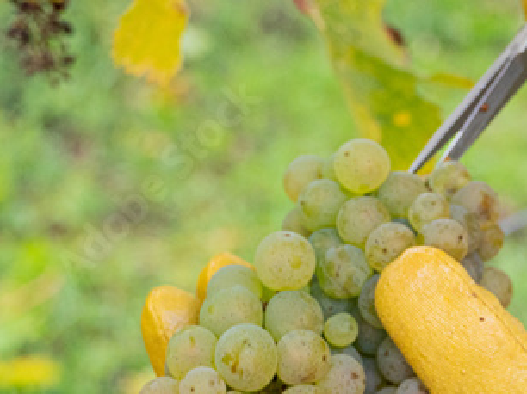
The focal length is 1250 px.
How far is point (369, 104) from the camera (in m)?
0.51
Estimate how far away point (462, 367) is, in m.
0.41
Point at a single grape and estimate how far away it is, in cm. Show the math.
Location: (247, 357)
Endpoints: (240, 326), (252, 389)
Size in pixels = sqrt((252 - 240)^2 + (389 - 326)^2) = 64 px
Real size ≈ 2.1 cm
Depth = focal length * real size / size in pixels = 1250 * 2.1 / 64 = 41.0 cm
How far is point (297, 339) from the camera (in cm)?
40.3
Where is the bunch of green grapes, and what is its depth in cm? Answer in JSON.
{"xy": [321, 322], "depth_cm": 41.8}
